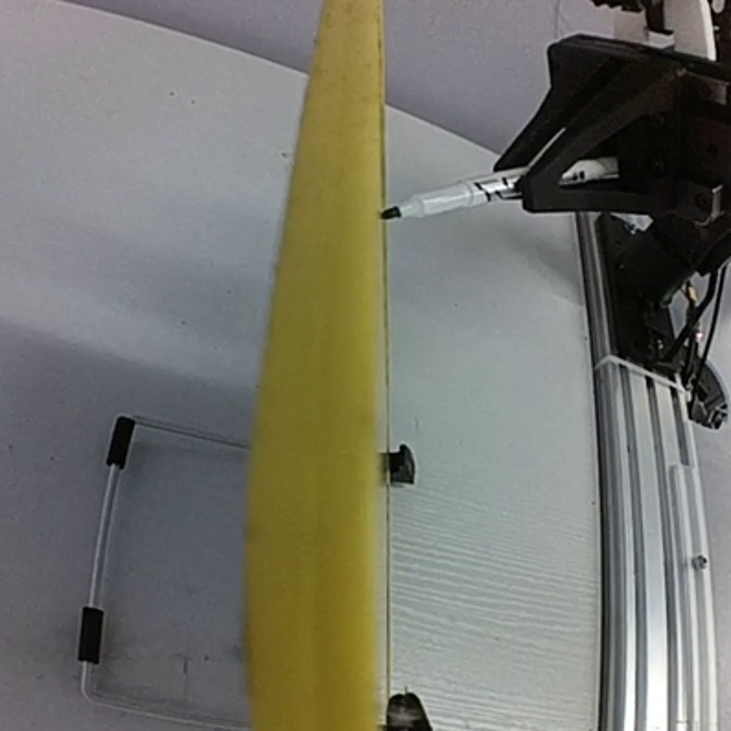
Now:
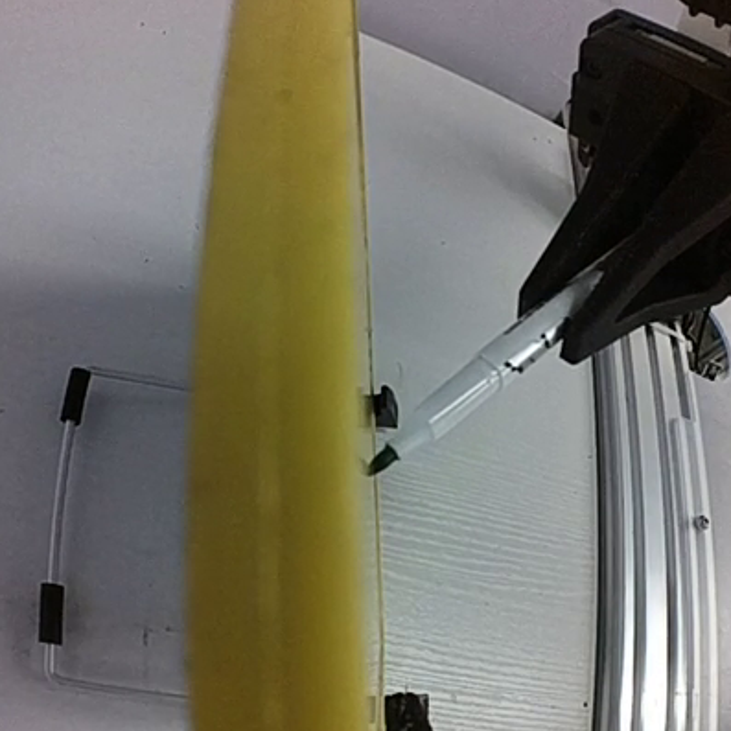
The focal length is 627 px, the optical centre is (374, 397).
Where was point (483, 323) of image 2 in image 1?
[493, 382]
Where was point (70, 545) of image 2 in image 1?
[116, 581]
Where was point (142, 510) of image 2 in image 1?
[182, 550]
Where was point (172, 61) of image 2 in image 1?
[201, 130]
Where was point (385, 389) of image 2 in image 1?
[403, 448]
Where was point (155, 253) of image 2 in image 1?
[191, 314]
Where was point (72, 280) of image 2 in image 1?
[115, 338]
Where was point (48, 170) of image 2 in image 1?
[89, 233]
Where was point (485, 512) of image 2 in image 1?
[495, 554]
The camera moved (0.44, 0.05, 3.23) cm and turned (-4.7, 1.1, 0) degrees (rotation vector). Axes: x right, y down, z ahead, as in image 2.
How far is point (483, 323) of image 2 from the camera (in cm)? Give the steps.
Match in image 1: (493, 382)
Lens distortion: small
Without the rotation = (493, 382) rotated by (4.7, -1.1, 0) degrees = (481, 330)
Parallax in y = 330 - 323 = 7 px, too small to triangulate
Estimated depth ≈ 42.1 cm
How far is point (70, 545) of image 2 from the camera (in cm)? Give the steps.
Match in image 1: (116, 581)
Lens distortion: too large to triangulate
Estimated depth ≈ 25.9 cm
